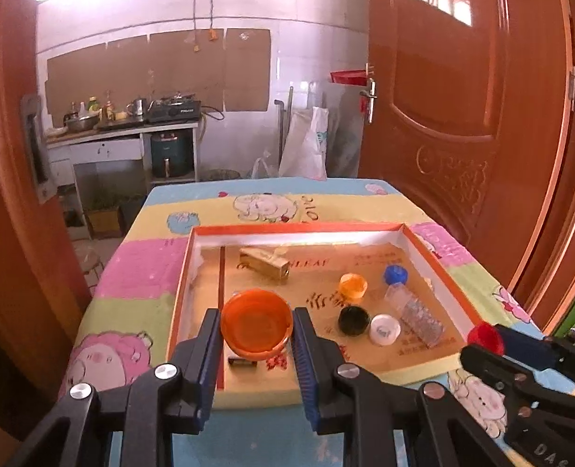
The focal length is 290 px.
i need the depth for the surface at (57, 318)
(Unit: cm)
20 cm

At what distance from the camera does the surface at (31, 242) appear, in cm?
17 cm

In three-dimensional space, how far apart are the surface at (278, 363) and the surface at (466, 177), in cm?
70 cm

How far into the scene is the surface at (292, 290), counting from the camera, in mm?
303 mm

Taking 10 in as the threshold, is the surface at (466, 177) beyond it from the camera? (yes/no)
yes

